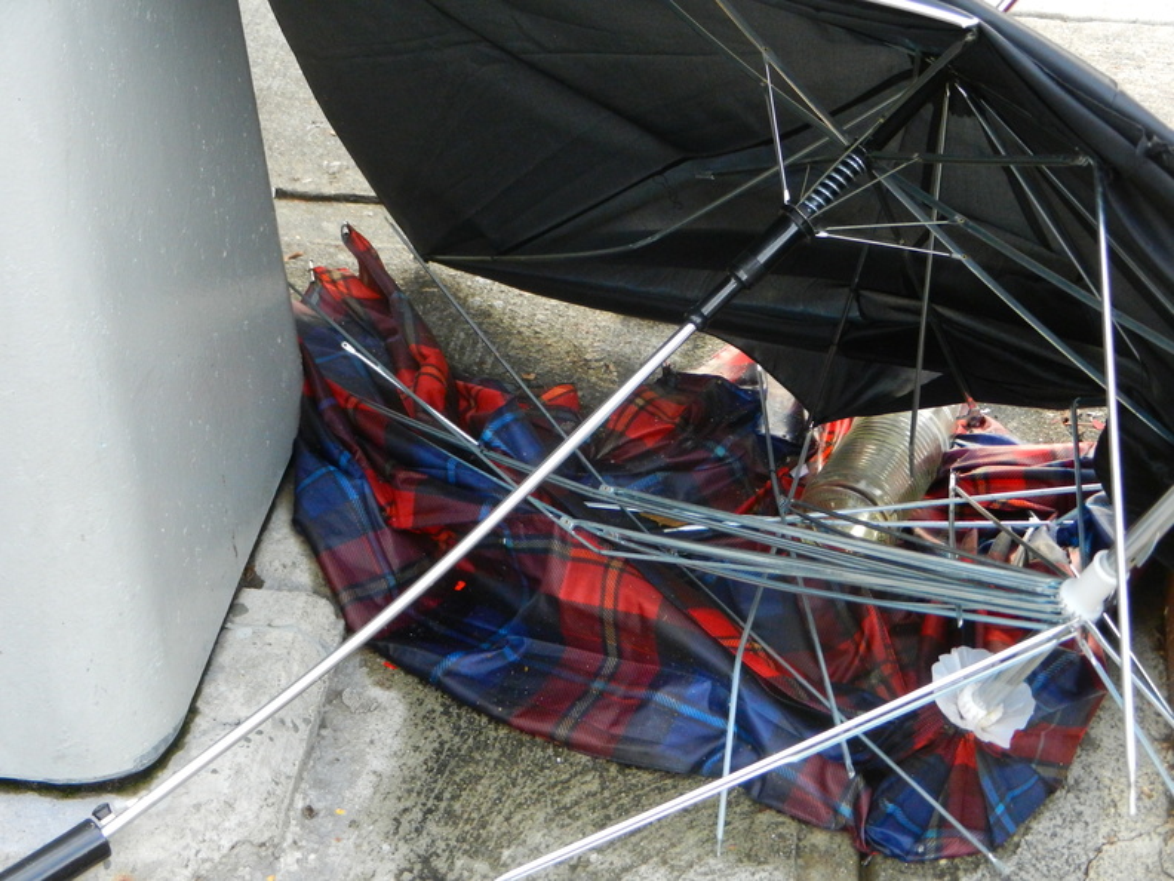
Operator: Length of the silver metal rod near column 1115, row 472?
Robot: 36.6 centimeters
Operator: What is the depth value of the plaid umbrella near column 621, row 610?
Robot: 128.5 centimeters
